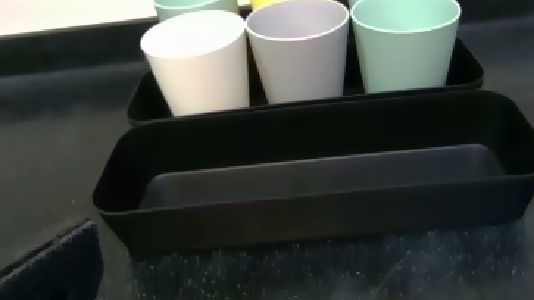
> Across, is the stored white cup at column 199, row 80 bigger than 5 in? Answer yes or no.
No
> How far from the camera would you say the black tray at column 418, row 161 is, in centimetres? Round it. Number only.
33
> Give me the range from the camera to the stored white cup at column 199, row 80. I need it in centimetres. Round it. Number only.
33
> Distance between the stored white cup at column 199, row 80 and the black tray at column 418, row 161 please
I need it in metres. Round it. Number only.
0.16
